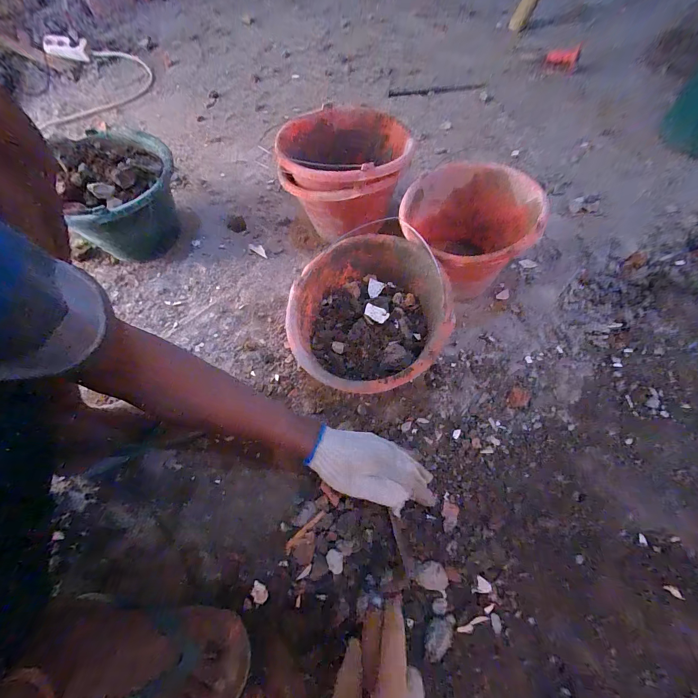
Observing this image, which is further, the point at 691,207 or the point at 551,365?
the point at 691,207

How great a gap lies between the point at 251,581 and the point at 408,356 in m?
0.374

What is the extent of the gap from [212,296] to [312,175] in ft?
1.039

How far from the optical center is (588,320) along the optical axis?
0.604m

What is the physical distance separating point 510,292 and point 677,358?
0.293m

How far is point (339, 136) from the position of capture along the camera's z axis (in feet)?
2.137

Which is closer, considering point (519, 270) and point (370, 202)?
point (370, 202)

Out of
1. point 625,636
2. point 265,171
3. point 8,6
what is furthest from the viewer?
point 8,6

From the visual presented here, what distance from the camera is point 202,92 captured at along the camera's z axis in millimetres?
962

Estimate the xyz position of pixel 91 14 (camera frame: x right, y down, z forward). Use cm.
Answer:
(-86.4, -112.2, 106.7)

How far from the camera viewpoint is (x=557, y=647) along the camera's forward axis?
39.5 cm

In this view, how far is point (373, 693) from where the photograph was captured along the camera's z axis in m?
0.303

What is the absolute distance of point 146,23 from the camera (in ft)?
3.689

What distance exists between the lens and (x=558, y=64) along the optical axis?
1.007m

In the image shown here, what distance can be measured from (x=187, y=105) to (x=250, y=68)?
0.762 ft

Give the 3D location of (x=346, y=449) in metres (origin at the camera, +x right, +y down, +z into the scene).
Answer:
(-0.004, 0.134, 0.425)

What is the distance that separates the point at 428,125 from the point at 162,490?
3.524 ft

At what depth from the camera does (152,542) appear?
46.6cm

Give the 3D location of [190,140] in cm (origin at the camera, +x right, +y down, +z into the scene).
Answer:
(-43.4, -57.2, 87.3)

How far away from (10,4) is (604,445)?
1.933 m

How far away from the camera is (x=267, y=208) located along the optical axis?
0.768 m

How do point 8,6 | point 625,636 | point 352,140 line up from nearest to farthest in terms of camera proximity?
point 625,636 < point 352,140 < point 8,6

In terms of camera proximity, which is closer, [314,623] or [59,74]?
[314,623]
